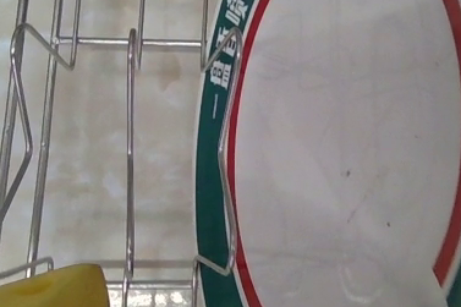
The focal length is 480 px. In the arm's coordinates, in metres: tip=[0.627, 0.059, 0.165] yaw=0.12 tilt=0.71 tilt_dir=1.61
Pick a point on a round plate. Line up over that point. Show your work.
Round plate: pixel (367, 126)
Spot straight below the gripper: (283, 266)
Offset right in the image ≈ 0.020 m
Offset up in the image ≈ 0.037 m
Image right, in the arm's axes = (cos(yaw), sin(yaw)) = (cos(0.12), sin(0.12)) = (0.993, 0.120)
Image up, in the arm's axes = (-sin(yaw), cos(yaw)) = (-0.120, 0.993)
Move = offset right · image right + offset up · image up = 0.020 · (0.993, 0.120) + 0.037 · (-0.120, 0.993) = (0.015, 0.039) m
Target = tip + move = (0.627, 0.059) + (0.015, 0.039) = (0.642, 0.098) m
Length of the move = √(0.015² + 0.039²) = 0.042 m
Lined up before the move (within 0.02 m)? 0.042 ≥ 0.02, so no
